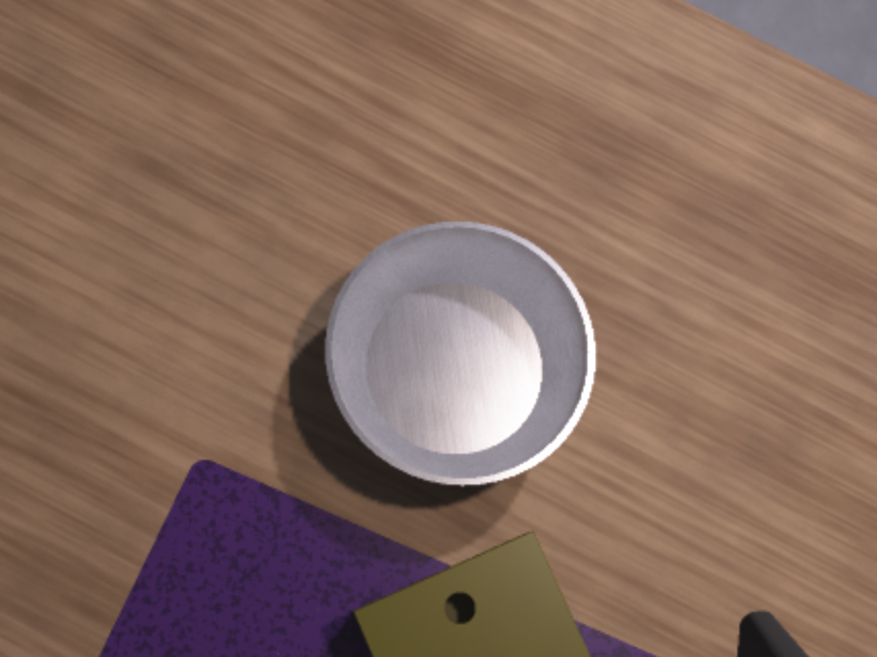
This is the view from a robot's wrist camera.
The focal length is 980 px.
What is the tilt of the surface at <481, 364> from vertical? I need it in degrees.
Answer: 90
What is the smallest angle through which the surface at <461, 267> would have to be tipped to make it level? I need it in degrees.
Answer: 56
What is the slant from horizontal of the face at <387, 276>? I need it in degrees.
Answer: 63
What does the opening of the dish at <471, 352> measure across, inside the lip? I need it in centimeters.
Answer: 12
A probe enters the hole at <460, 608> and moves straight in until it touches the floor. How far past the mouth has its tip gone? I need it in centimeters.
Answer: 2
